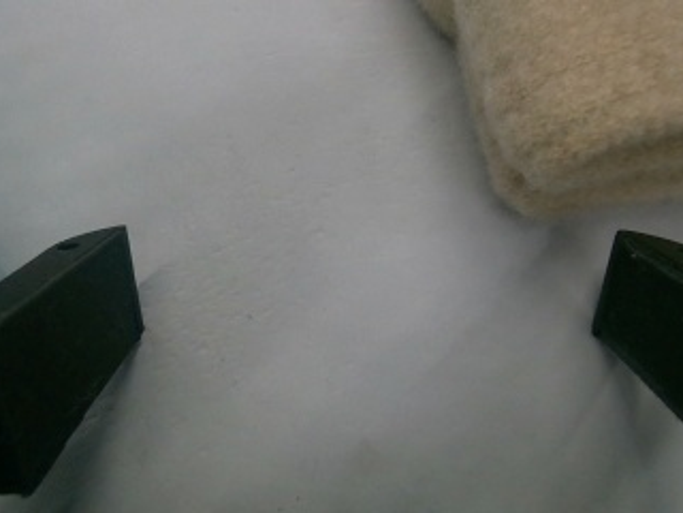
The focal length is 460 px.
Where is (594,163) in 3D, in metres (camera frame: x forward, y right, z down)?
(0.086, 0.047, -0.017)

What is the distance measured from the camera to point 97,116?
0.116 metres

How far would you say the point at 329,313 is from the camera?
9.8 centimetres

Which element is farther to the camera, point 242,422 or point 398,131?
point 398,131

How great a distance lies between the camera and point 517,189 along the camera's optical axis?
99 mm

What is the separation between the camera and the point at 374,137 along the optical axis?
11.6cm

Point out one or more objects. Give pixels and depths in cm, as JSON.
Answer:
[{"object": "glove cuff", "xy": [620, 110], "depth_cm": 8.1}]

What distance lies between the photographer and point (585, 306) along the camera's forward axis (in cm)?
10.0

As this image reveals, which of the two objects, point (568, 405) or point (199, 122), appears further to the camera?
point (199, 122)

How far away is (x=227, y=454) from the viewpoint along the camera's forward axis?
0.283 feet

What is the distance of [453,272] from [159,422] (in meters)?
0.067

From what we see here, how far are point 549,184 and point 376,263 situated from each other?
0.038 metres

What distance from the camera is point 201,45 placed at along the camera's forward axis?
126 mm

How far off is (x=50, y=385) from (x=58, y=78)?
94 mm

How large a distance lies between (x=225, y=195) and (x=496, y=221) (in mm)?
63

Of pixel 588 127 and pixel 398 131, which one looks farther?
pixel 398 131

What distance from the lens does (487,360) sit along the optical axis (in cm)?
9.5

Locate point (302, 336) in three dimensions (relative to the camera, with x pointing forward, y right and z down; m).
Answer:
(0.095, -0.008, 0.016)
